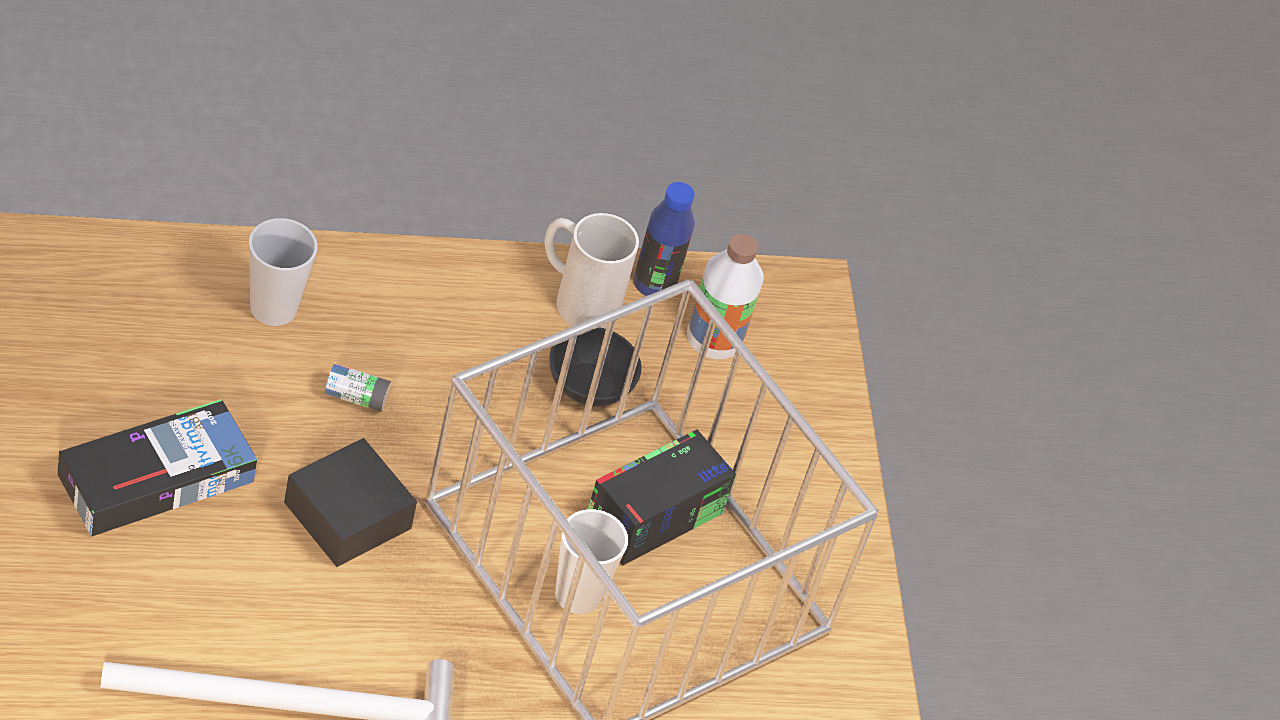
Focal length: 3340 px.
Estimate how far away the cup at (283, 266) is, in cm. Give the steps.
Physical size ≈ 11.2 cm
Edges: (283, 218), (283, 324)
Apparent size = 324 - 218 = 106 px
Depth = focal length · physical size / apparent size = 3340 · 11.2 / 106 = 352.9 cm
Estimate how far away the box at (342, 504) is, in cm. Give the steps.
Physical size ≈ 10.4 cm
Edges: (303, 525), (396, 477)
Apparent size = √((396 - 303)² + (525 - 477)²) = 105 px
Depth = focal length · physical size / apparent size = 3340 · 10.4 / 105 = 330.8 cm
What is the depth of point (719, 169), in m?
4.997
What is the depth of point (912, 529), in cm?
463.3
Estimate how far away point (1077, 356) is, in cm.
489.2
